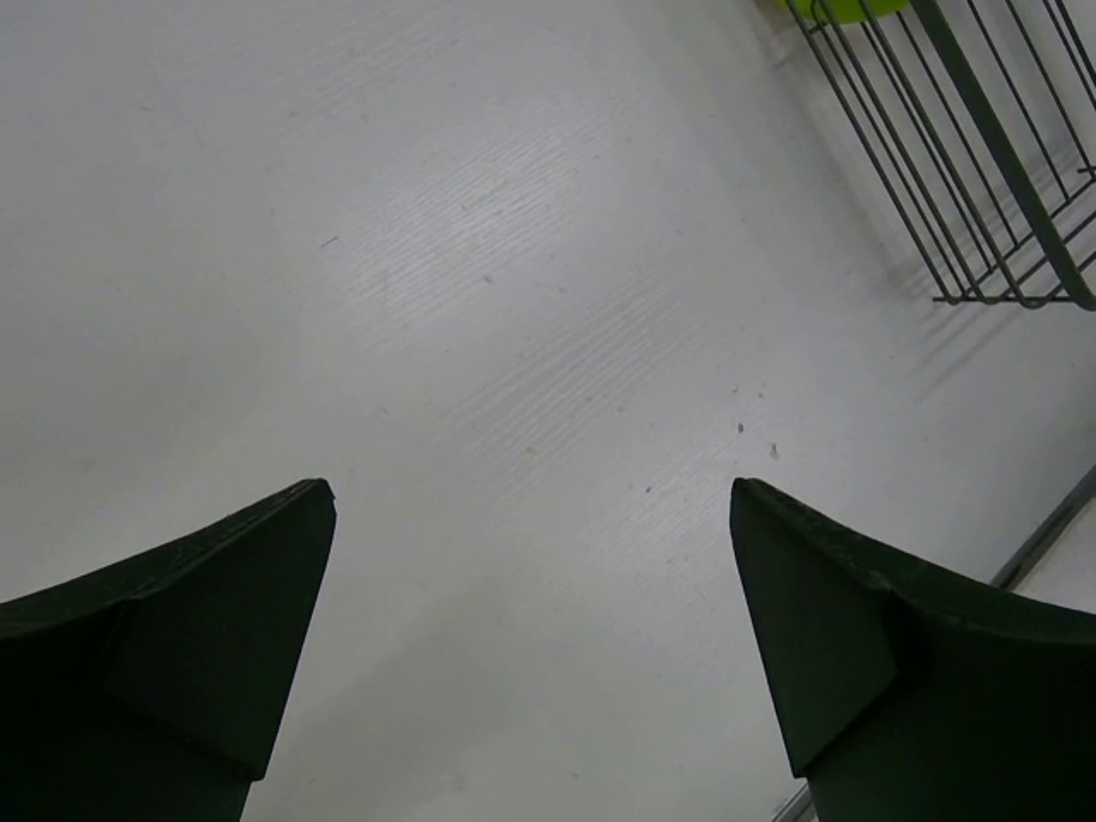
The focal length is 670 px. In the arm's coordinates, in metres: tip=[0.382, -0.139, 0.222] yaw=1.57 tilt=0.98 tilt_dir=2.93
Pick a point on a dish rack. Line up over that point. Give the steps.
Dish rack: at (964, 95)
Going straight down, the gripper lands at: (427, 476)
Gap right in the picture: about 0.249 m
Gap up in the picture: about 0.183 m
Picture right, in the arm's axes = (cos(yaw), sin(yaw)) = (cos(1.57), sin(1.57)) = (0.001, 1.000)
Picture up, in the arm's axes = (-sin(yaw), cos(yaw)) = (-1.000, 0.001)
Move = gap right * picture right + gap up * picture up = 0.249 * (0.001, 1.000) + 0.183 * (-1.000, 0.001) = (-0.183, 0.249) m
Target = tip + move = (0.382, -0.139) + (-0.183, 0.249) = (0.199, 0.110) m
Distance to move = sqrt((-0.183)^2 + 0.249^2) = 0.309 m
Lined up before the move (within 0.02 m)? 0.309 >= 0.02, so no
